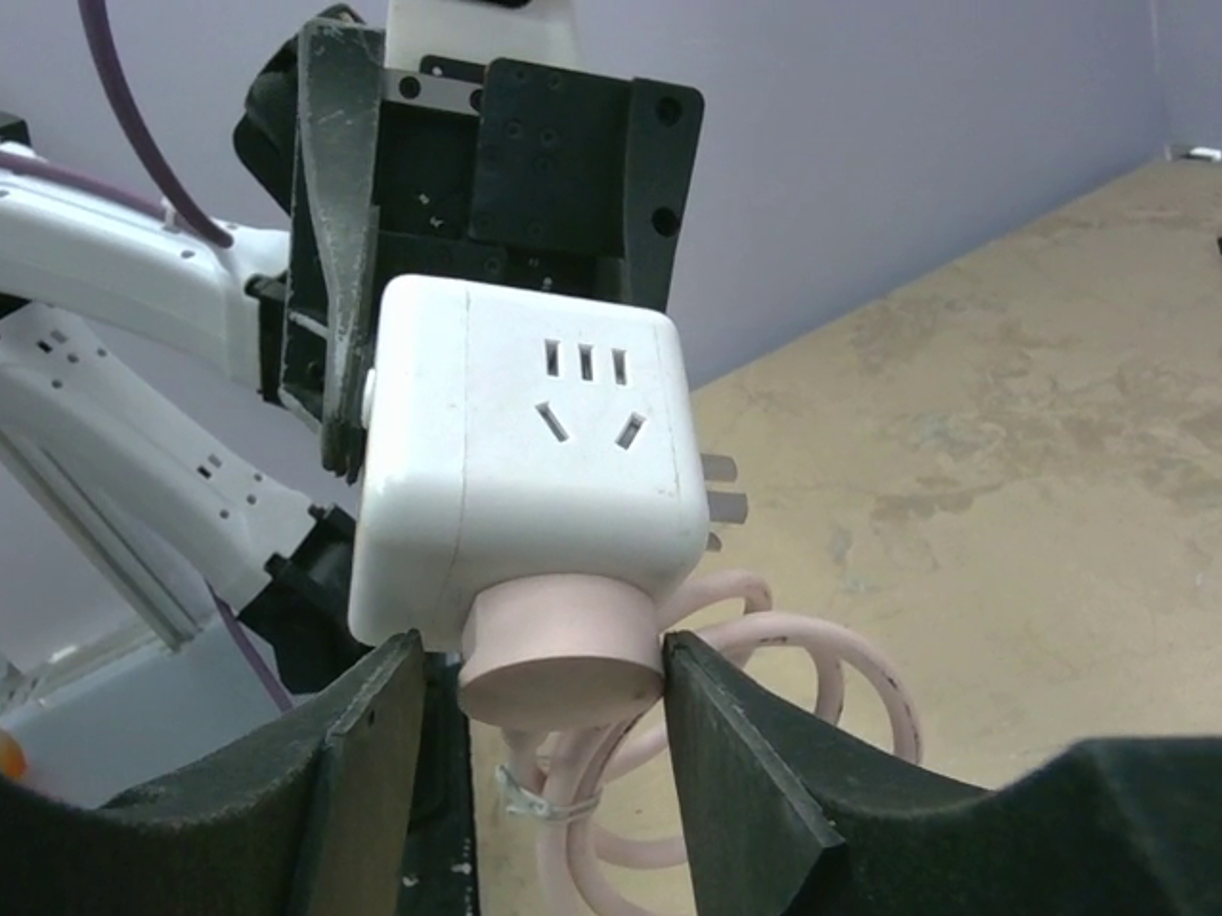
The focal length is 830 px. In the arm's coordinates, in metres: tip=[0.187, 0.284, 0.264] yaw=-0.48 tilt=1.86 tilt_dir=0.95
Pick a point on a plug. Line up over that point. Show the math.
Plug: at (530, 486)
Spot straight below the gripper: (544, 616)
Offset right in the picture ≈ 0.011 m
Offset up in the picture ≈ -0.006 m (as if seen from straight overhead; perspective puts the point's pixel above the landing spot)
Picture right, in the arm's axes = (cos(yaw), sin(yaw)) = (cos(-0.48), sin(-0.48)) = (0.887, -0.462)
Picture up, in the arm's axes = (-sin(yaw), cos(yaw)) = (0.462, 0.887)
Move = offset right * picture right + offset up * picture up = 0.011 * (0.887, -0.462) + (-0.006) * (0.462, 0.887) = (0.007, -0.010) m
Target = tip + move = (0.187, 0.284) + (0.007, -0.010) = (0.194, 0.274) m
Length of the move = sqrt(0.007^2 + (-0.010)^2) = 0.012 m
Lined up before moving (within 0.02 m)? 0.012 < 0.02, so yes
